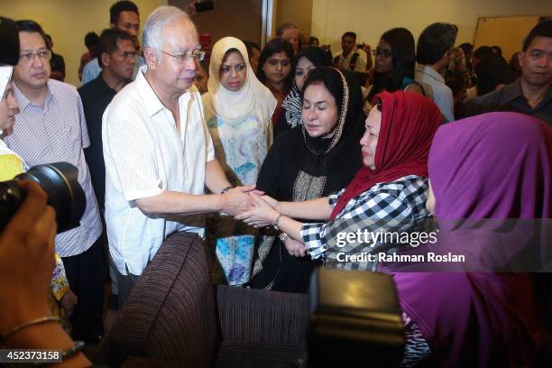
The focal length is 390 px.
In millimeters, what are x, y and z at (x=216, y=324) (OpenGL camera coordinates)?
(-236, -560, -1576)

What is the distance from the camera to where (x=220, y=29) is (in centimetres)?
506

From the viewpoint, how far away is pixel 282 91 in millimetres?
2986

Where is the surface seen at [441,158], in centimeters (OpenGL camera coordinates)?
(44, 7, -104)

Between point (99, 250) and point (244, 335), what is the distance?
95 cm

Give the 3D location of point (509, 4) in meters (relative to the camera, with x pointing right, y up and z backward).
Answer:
(4.18, 3.21, -7.08)

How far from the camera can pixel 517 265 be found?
0.95m

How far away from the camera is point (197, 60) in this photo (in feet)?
5.33

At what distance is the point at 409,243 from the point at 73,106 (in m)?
1.73

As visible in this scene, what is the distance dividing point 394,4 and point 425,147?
7.09 meters

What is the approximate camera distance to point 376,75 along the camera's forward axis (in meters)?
3.15

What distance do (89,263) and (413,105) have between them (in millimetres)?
1697

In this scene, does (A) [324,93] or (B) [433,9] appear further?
(B) [433,9]

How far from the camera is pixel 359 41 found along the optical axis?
779 cm

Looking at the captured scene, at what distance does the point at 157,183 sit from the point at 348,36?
5.54 m

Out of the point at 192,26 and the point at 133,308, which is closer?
the point at 133,308

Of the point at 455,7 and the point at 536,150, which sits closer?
the point at 536,150

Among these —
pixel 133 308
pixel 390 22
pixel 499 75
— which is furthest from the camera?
pixel 390 22

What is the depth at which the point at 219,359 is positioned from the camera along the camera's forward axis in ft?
4.99

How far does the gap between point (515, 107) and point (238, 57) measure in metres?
1.72

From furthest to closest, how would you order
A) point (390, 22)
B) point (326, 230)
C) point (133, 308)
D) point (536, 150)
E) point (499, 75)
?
point (390, 22), point (499, 75), point (326, 230), point (133, 308), point (536, 150)

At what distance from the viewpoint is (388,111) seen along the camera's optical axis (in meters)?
1.41

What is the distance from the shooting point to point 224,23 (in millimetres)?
5082
